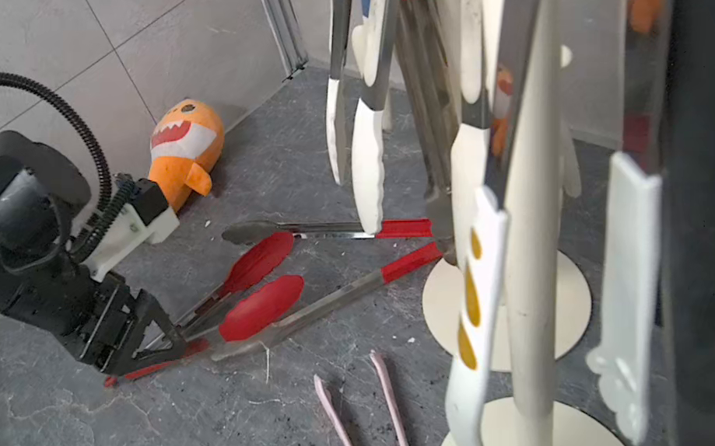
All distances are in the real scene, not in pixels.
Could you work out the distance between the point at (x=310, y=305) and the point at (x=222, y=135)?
31.3 centimeters
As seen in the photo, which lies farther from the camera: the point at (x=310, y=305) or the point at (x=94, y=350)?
the point at (x=310, y=305)
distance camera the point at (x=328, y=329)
52.4 centimeters
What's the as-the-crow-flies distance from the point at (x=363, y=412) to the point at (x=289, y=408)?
7.0 centimeters
